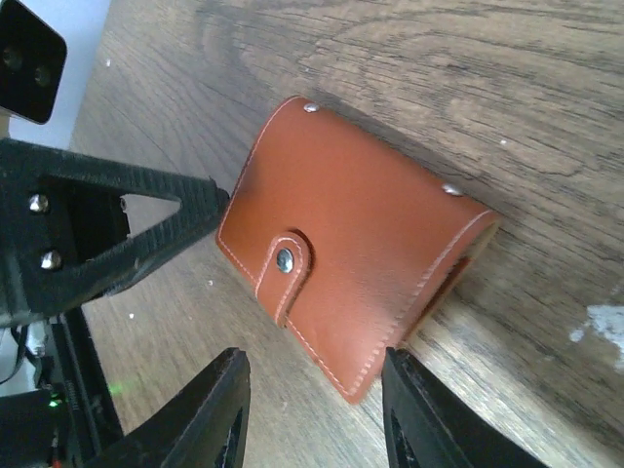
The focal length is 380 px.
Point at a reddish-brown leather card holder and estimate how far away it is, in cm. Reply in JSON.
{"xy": [349, 241], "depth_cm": 12.9}
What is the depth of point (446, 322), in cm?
12.5
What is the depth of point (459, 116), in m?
0.128
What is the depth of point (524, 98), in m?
0.115
